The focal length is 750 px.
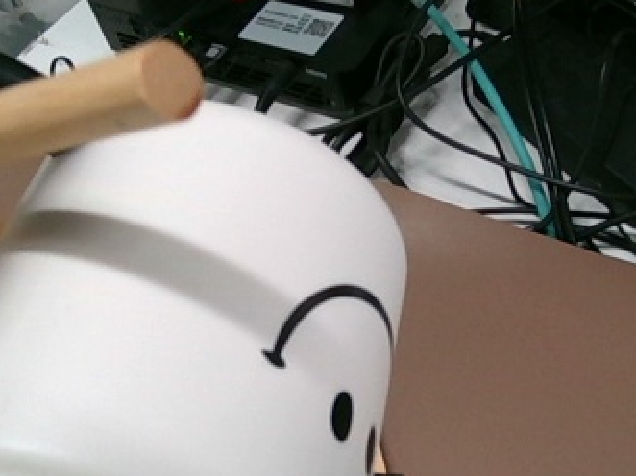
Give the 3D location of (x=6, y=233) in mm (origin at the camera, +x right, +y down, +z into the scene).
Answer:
(-56, -1, 140)

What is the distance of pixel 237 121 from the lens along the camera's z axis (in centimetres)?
14.7

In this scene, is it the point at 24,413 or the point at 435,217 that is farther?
the point at 435,217

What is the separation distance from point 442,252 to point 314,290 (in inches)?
13.99

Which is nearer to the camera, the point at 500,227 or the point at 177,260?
the point at 177,260

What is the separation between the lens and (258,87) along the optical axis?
2.011ft

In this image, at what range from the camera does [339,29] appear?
0.580m

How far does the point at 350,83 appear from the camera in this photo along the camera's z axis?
1.847ft

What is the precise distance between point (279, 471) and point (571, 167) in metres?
0.419

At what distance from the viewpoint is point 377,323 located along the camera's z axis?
149 millimetres

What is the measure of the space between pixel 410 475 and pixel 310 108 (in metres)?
0.311

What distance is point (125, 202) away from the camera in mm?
131

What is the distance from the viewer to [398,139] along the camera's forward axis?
56.7 centimetres

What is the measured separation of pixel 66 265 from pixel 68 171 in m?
0.023

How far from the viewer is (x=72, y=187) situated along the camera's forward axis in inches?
5.37

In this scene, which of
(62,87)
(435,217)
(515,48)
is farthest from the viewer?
(515,48)

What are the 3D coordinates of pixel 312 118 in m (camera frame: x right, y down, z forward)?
(-0.003, -0.095, 0.596)

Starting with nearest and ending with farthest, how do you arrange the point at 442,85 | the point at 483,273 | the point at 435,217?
the point at 483,273 → the point at 435,217 → the point at 442,85

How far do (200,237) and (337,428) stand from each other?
4.1cm

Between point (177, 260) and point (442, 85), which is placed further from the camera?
point (442, 85)

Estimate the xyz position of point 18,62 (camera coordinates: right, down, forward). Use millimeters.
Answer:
(-50, -29, 132)

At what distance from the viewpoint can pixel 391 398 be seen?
42.4 cm

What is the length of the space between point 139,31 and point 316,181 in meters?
0.557
